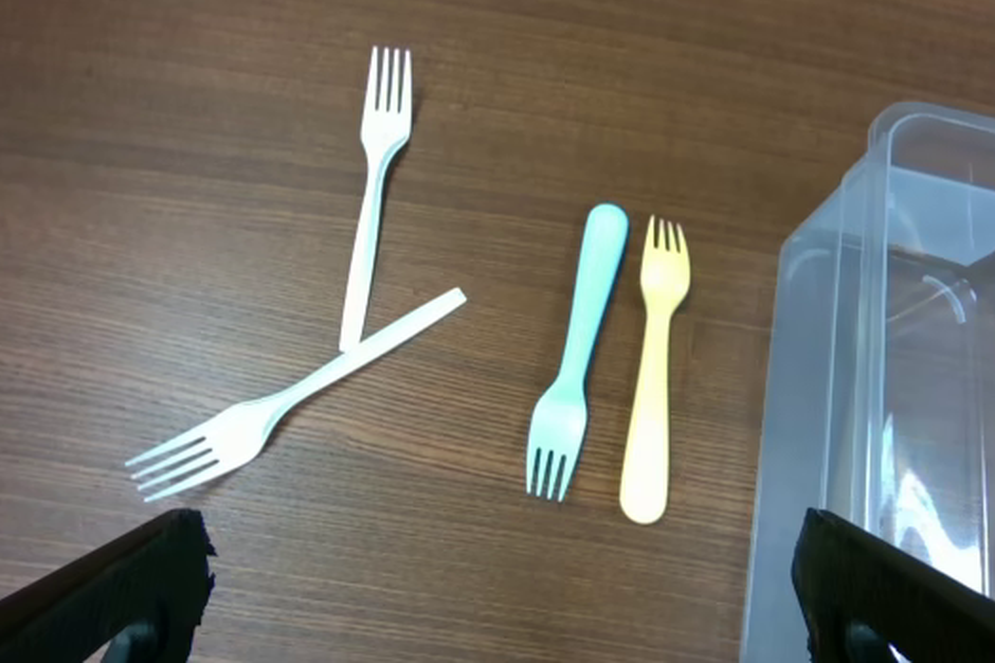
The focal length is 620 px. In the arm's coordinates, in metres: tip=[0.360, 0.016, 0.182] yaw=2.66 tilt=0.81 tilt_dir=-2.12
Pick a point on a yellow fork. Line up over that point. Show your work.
Yellow fork: pixel (666, 254)
Going straight down, the gripper lands at: (472, 545)
Error right in the picture ≈ 0.096 m
Error up in the picture ≈ 0.143 m
Picture right, in the arm's axes = (cos(yaw), sin(yaw)) = (cos(2.66), sin(2.66)) = (-0.886, 0.463)
Picture up, in the arm's axes = (-sin(yaw), cos(yaw)) = (-0.463, -0.886)
Move = error right × picture right + error up × picture up = 0.096 × (-0.886, 0.463) + 0.143 × (-0.463, -0.886) = (-0.151, -0.082) m
Target = tip + move = (0.360, 0.016) + (-0.151, -0.082) = (0.209, -0.066) m
Distance to move = √((-0.151)² + (-0.082)²) = 0.172 m
Lined up to begin with (within 0.02 m)? 0.172 ≥ 0.02, so no
